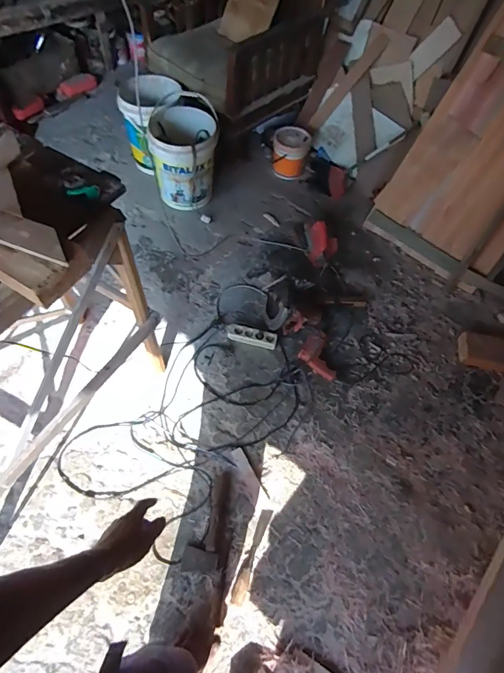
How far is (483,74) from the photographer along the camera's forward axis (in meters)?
1.624

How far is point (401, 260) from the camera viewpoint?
1.891 m

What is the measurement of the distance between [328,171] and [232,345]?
47.85 inches

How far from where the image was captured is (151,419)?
144.2 cm

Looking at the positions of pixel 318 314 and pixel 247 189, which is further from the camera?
pixel 247 189

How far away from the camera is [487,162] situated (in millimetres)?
1666

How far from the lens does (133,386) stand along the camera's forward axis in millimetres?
1496

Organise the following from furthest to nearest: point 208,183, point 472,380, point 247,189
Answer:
1. point 247,189
2. point 208,183
3. point 472,380

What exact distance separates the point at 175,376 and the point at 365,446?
2.440 ft

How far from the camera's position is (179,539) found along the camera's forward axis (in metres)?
1.248

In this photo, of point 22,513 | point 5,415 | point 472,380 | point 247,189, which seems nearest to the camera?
point 22,513

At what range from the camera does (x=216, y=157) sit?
2.049 m

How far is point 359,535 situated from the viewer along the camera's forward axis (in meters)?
1.286

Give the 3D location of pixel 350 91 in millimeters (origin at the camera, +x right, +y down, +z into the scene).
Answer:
(548, -1365, 2221)

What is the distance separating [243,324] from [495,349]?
3.527 feet

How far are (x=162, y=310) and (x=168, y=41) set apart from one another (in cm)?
150.1

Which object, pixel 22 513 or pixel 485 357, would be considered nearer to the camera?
pixel 22 513

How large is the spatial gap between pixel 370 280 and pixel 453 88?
2.836 ft

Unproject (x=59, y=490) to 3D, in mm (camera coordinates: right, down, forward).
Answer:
(-625, 501, 1293)

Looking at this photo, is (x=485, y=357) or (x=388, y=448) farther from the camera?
(x=485, y=357)

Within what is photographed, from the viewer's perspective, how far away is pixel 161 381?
150.3cm

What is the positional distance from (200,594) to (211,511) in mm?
225

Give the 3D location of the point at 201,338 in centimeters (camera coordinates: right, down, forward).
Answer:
(-20.3, 0.9, 158.7)
